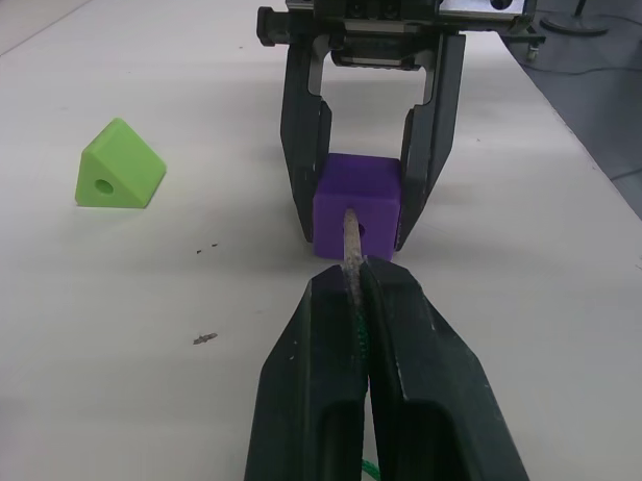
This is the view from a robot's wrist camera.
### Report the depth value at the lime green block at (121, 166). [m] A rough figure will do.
0.17 meters

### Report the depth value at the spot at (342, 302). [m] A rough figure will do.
0.08 meters

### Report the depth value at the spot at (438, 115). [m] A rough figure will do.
0.14 meters

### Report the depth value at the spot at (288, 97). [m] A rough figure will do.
0.15 meters

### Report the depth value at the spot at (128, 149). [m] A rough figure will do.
0.18 meters

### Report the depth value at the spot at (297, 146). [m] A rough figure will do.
0.14 meters

